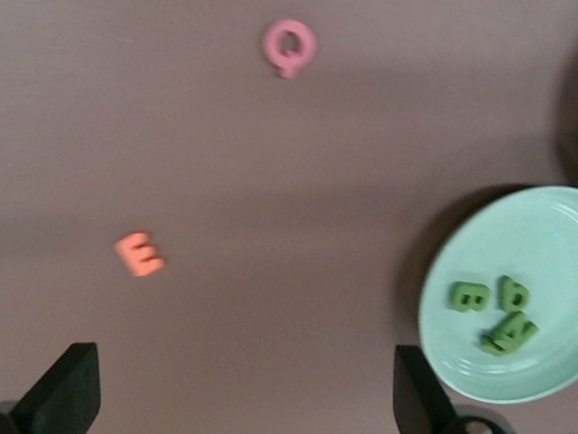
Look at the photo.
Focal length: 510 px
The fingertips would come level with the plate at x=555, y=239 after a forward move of 267 millimeters.
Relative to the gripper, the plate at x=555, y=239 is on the right.
